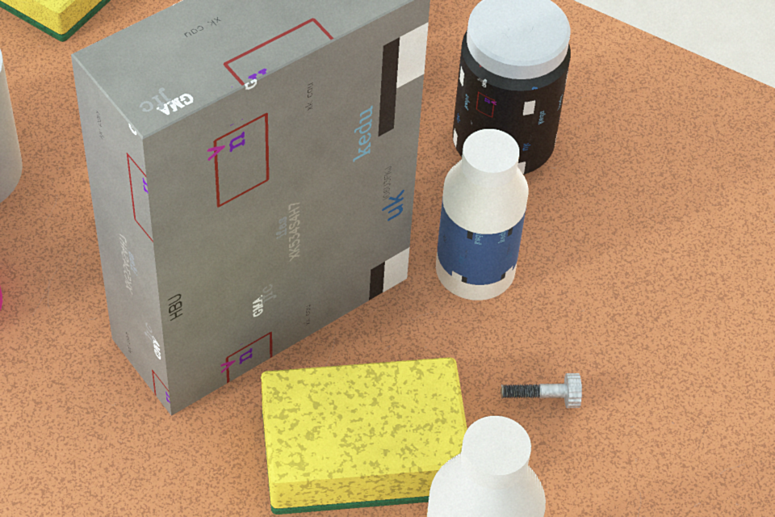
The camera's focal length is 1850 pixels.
Taking the box near [249, 175] as the reference, the jar near [513, 76] is farther away by 0.15 metres.
The z-distance from the camera to the bolt near [548, 390] is 1.01 metres.
The sponge near [359, 433] sits 0.96 metres from the camera.
